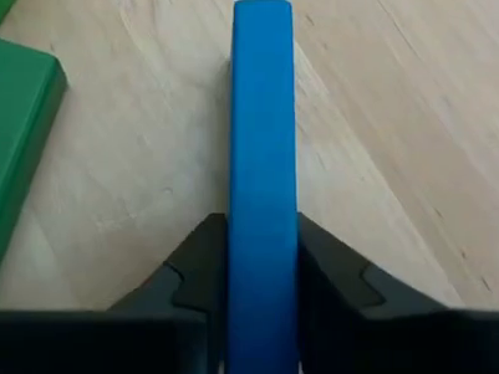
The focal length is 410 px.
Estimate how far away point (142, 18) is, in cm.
12.3
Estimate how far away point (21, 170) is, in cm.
9.7
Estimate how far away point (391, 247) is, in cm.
11.9
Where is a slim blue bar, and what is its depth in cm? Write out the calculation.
Location: (264, 220)
Opposite edges: (230, 190), (295, 190)
Size in pixels = 295 - 230 = 65 px
True size ≈ 1.4 cm
Depth = focal length · true size / size in pixels = 410 · 1.4 / 65 = 8.8 cm
